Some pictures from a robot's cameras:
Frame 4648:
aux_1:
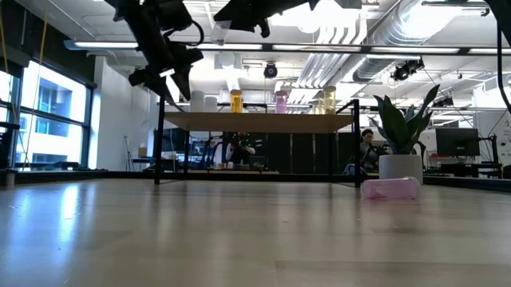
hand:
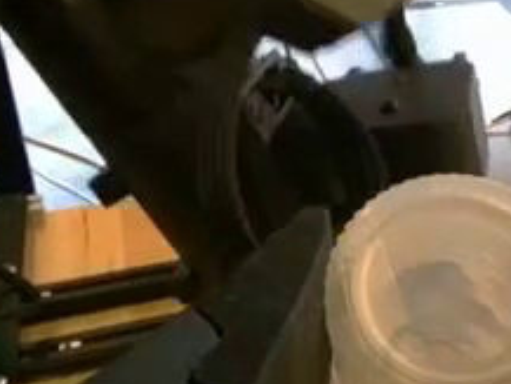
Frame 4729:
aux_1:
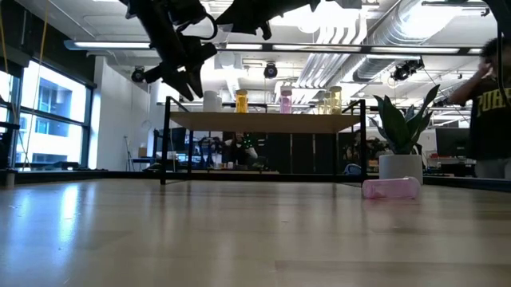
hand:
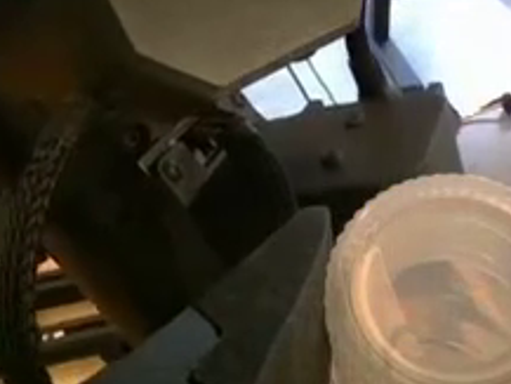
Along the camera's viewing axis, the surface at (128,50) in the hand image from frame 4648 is 23.0 centimeters out.
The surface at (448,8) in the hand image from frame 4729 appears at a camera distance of 283.5 centimeters.
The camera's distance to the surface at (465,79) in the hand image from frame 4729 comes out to 242.8 centimeters.
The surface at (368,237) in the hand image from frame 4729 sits 9.8 centimeters from the camera.
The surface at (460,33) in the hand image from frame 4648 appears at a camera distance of 276.4 centimeters.
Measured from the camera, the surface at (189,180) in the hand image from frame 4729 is 19.2 centimeters away.
